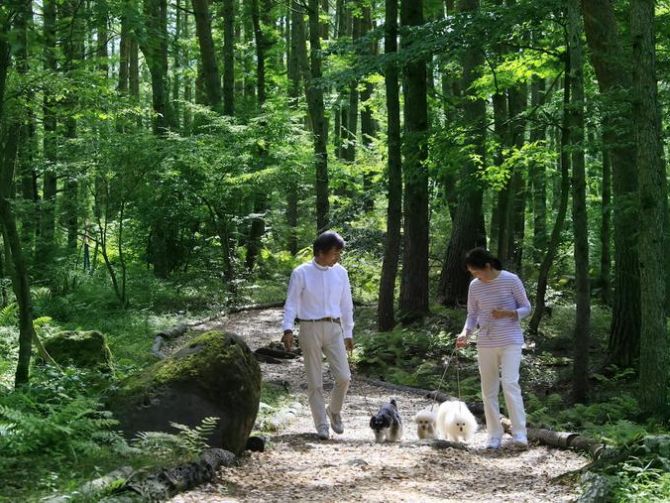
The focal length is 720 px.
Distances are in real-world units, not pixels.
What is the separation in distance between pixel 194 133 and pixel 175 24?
15.6 metres

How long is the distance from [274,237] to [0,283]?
12844mm

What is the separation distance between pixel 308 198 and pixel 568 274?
33.6 ft

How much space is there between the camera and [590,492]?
4824 millimetres

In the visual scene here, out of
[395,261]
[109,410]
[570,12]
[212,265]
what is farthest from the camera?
[212,265]

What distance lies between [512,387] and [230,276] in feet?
50.0

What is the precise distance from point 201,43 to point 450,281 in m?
12.5

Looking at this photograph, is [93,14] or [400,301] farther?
[400,301]

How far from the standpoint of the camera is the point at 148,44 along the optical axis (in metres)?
8.17

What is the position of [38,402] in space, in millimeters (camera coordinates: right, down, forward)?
(-2725, 1383, 6611)

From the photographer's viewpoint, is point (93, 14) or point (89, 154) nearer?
point (93, 14)

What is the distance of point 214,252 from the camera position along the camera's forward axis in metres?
23.4

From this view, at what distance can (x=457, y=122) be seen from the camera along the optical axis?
13628 mm

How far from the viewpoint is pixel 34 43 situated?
5.12 metres

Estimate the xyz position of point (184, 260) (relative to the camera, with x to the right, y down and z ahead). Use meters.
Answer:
(-4.88, 0.29, 23.45)

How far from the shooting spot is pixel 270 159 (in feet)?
70.9

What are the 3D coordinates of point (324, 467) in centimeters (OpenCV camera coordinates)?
(-9, 183, 614)

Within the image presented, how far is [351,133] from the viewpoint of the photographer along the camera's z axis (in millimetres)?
28087

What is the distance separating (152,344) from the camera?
1354 centimetres

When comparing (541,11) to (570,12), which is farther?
(541,11)

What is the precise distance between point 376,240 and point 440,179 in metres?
4.89

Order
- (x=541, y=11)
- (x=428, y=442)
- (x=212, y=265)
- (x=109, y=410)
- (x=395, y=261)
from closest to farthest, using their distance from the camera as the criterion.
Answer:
(x=109, y=410) < (x=428, y=442) < (x=541, y=11) < (x=395, y=261) < (x=212, y=265)

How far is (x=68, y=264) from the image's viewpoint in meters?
17.5
